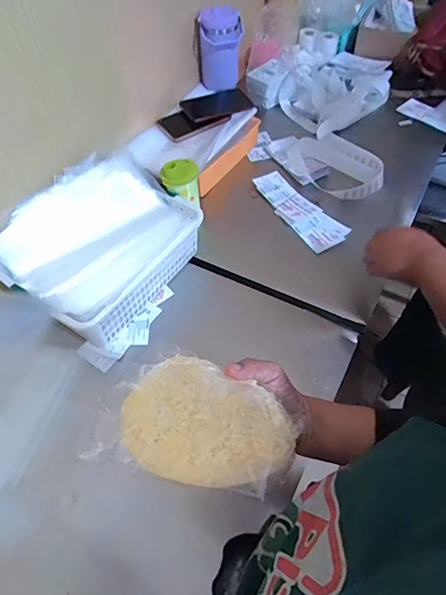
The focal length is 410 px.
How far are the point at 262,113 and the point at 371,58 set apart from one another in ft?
1.377

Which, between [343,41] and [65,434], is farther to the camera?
[343,41]

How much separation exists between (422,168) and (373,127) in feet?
0.595

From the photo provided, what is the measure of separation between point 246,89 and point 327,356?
2.688ft

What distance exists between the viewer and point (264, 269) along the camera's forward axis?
849mm

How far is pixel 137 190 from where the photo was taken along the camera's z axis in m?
0.797

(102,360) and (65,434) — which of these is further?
(102,360)

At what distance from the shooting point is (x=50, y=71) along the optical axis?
68.3cm

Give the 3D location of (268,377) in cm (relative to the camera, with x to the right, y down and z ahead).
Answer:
(4.5, 8.0, 41.5)

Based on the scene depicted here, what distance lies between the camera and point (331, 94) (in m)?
1.122

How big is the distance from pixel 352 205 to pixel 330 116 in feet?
0.950

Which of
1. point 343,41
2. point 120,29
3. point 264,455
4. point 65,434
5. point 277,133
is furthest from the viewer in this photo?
point 343,41

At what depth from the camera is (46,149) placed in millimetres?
717

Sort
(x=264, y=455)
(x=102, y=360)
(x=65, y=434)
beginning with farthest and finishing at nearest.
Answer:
(x=102, y=360)
(x=65, y=434)
(x=264, y=455)

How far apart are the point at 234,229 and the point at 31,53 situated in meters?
0.475

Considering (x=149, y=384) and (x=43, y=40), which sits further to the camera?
(x=43, y=40)

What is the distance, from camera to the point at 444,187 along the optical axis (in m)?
1.177

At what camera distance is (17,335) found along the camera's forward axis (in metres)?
0.677

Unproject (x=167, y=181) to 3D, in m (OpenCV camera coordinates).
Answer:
(-0.102, -0.213, 0.760)

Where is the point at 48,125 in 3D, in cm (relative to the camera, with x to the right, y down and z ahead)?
(-29.9, -29.6, 71.1)

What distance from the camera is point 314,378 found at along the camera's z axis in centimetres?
66.7

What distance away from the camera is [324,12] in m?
1.219

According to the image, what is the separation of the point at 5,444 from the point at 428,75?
1.339 meters
